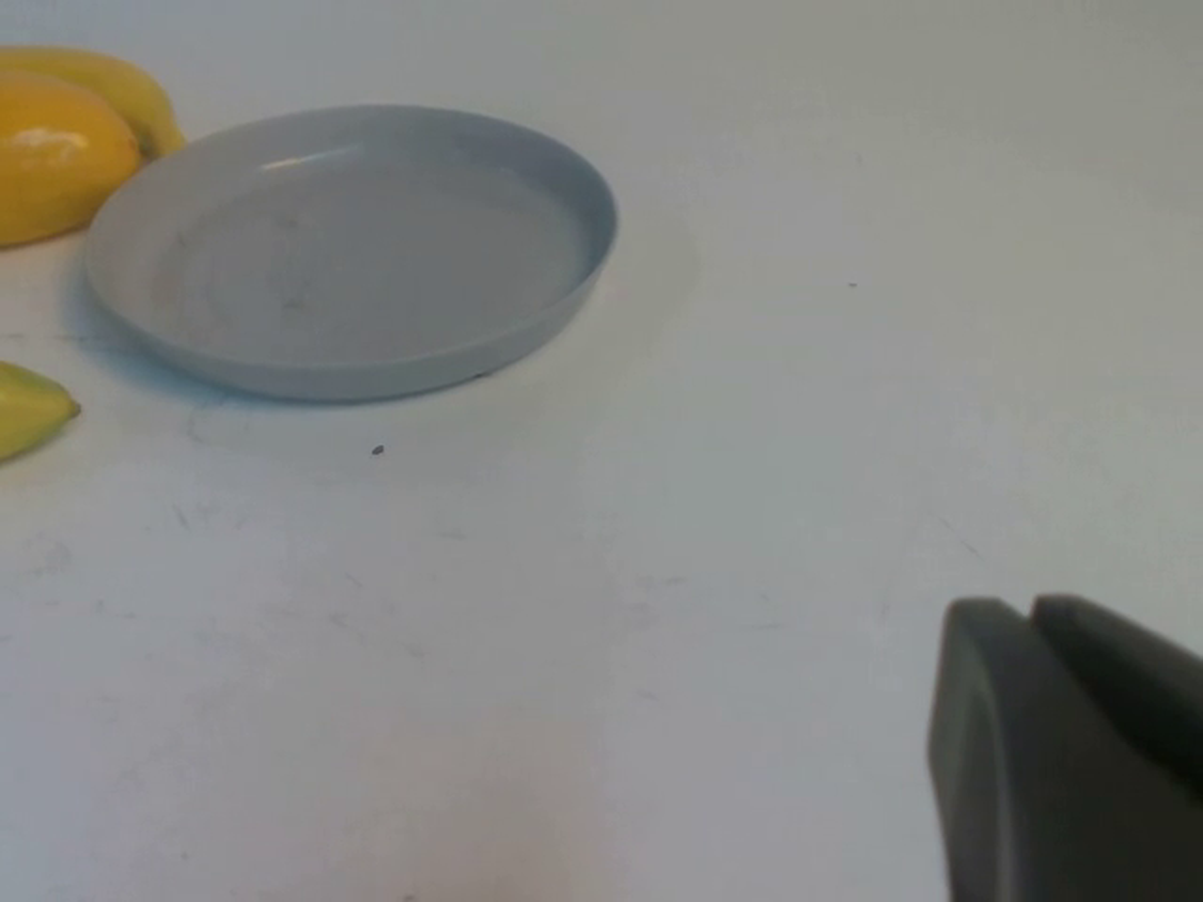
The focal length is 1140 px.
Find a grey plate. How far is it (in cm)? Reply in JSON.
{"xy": [352, 252], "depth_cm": 44.4}
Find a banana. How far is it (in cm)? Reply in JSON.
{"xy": [132, 93], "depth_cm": 48.3}
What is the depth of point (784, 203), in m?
0.48
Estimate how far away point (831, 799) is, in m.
0.27
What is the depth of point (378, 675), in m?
0.29
